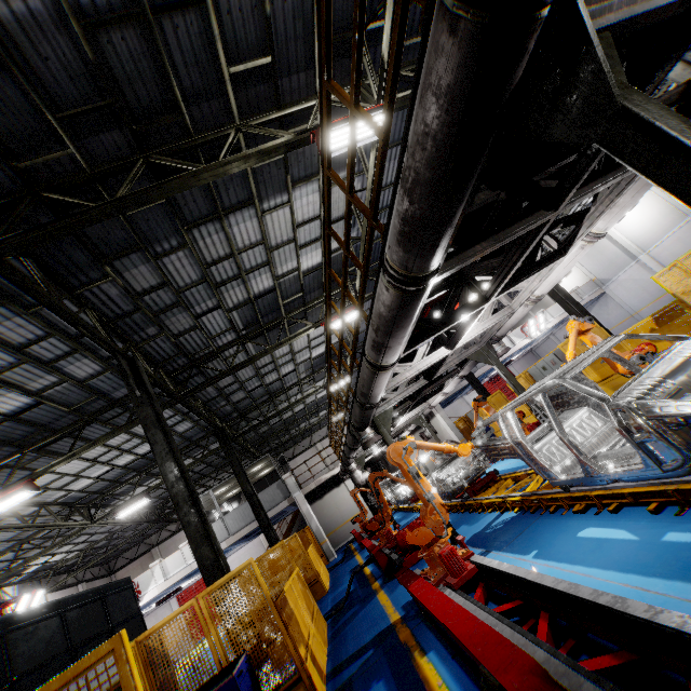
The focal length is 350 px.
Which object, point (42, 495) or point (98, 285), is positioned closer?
point (98, 285)

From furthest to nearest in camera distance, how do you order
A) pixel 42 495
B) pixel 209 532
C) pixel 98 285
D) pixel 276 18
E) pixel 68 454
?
pixel 42 495 → pixel 68 454 → pixel 98 285 → pixel 209 532 → pixel 276 18

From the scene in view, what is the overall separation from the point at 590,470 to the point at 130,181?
28.1ft

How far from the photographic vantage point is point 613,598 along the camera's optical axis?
2699 millimetres

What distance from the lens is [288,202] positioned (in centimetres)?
934

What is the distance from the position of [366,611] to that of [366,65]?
11643 millimetres

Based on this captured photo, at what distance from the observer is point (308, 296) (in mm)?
13773

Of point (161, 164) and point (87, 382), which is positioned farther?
point (87, 382)

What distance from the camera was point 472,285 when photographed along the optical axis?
243 inches

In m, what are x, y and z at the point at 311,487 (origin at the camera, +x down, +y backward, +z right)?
(8.73, -21.25, -2.09)

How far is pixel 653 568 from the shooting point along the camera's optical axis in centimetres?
333

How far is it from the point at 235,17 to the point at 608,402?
7926 mm

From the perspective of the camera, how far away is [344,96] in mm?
3340

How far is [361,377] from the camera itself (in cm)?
572

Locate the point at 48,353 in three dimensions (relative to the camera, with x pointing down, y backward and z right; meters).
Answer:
(0.21, -8.88, -7.65)

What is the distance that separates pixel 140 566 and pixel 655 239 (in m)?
46.8

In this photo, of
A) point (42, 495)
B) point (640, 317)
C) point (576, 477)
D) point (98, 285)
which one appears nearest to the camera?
point (576, 477)

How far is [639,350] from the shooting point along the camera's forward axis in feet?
23.9

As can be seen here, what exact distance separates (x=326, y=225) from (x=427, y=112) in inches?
136

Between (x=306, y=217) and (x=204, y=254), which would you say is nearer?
(x=204, y=254)

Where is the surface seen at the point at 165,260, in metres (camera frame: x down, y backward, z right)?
(-2.13, -8.66, -4.51)

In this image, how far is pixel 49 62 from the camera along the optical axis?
492 centimetres

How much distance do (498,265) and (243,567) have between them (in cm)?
640
